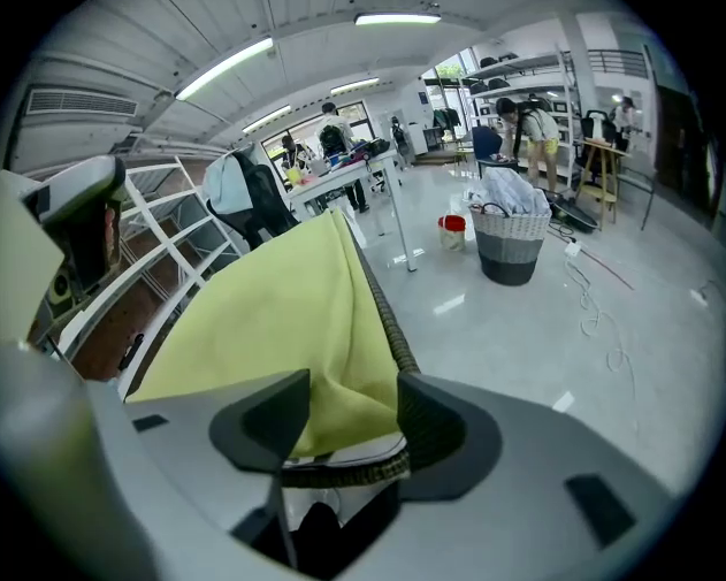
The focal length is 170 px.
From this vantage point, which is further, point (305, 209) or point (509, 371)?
point (305, 209)

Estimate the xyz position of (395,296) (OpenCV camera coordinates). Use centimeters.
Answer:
(20.6, 3.7, 110.2)

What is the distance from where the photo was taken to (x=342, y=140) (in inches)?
70.40

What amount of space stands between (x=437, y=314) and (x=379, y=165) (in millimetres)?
819

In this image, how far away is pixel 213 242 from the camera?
1.94 metres

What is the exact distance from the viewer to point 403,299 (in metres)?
1.06

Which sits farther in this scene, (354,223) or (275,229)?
(354,223)

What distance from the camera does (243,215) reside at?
0.99m

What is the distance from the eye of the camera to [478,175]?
241.2cm

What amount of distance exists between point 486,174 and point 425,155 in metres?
5.12

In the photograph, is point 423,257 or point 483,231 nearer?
point 483,231

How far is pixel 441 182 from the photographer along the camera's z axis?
2627 millimetres

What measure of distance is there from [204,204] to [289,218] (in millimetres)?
1770

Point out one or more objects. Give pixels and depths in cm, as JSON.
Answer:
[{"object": "table", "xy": [344, 176], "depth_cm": 74.6}]

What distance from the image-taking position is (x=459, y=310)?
34.24 inches

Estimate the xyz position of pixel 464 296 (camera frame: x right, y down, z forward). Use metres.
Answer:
(0.576, 0.032, 0.917)

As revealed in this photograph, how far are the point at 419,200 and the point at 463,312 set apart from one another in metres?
1.95

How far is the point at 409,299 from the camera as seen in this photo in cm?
104.2
